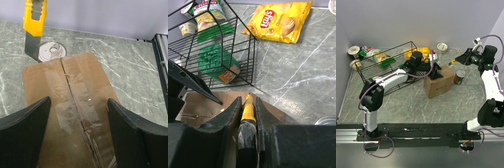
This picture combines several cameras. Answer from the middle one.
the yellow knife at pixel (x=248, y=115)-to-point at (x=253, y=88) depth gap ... 39.3 cm
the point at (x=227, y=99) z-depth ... 24.7 cm
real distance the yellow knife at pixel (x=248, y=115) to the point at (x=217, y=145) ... 4.6 cm
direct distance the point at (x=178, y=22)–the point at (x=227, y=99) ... 78.3 cm
